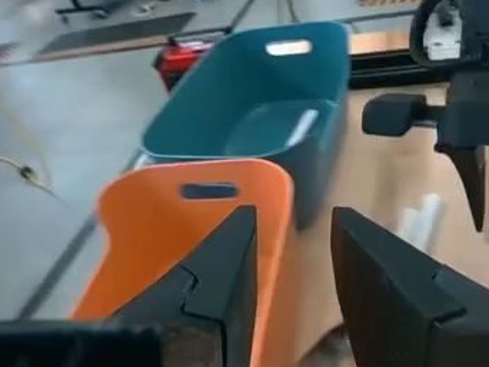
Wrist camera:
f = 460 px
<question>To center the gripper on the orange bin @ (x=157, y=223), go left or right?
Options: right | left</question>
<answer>left</answer>
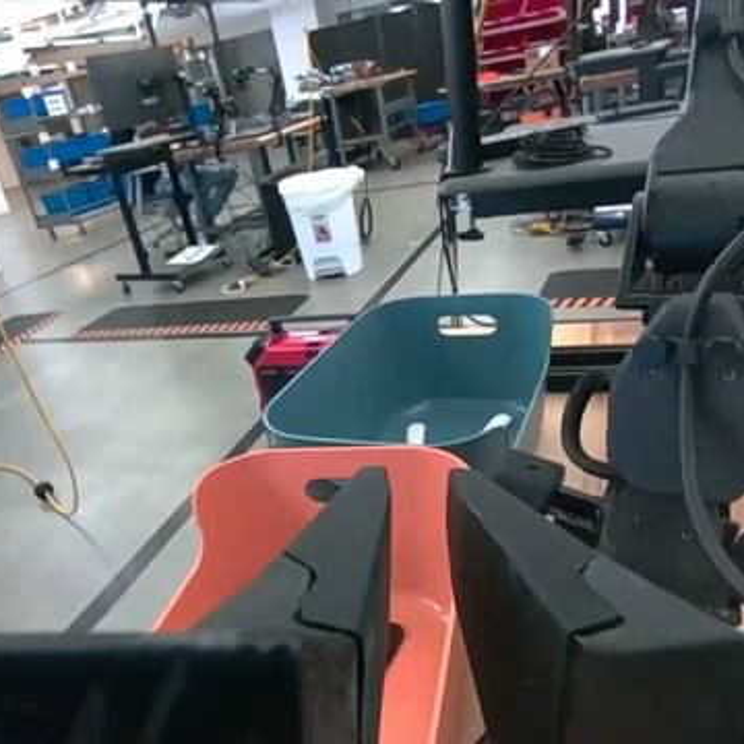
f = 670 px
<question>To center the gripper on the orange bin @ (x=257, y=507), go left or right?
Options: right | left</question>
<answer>left</answer>
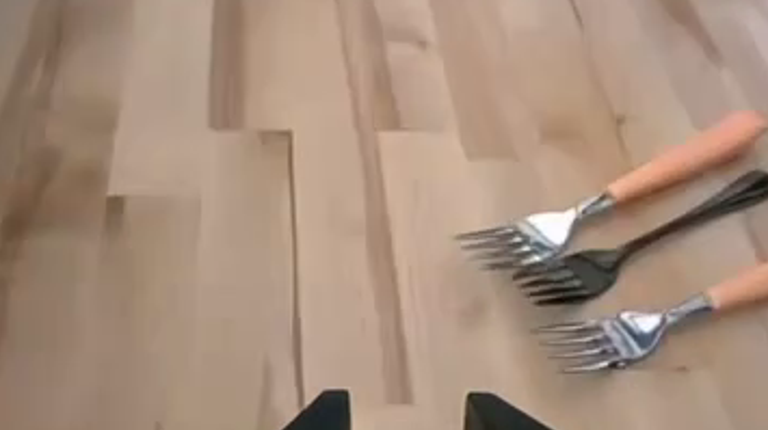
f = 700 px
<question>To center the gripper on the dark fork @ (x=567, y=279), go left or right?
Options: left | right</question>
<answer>right</answer>
